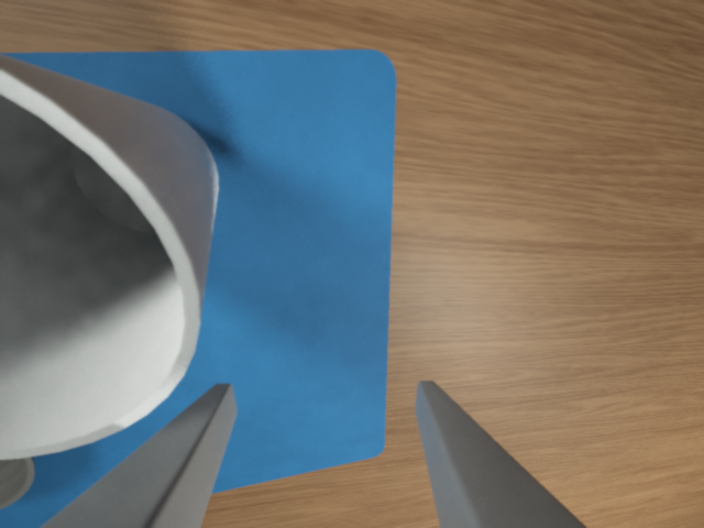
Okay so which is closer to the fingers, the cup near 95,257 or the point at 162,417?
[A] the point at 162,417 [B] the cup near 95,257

[B]

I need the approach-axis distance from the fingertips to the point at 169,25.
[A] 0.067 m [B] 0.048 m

[A]

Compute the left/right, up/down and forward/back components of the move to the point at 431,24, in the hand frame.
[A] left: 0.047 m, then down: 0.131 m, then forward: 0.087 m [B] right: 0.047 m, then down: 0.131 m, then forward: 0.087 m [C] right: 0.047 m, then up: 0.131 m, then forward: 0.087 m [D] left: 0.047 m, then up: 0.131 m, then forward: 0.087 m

[C]

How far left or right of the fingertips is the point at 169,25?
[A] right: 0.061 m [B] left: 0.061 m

[B]

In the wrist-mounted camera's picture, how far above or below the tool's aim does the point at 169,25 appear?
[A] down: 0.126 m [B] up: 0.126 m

[B]

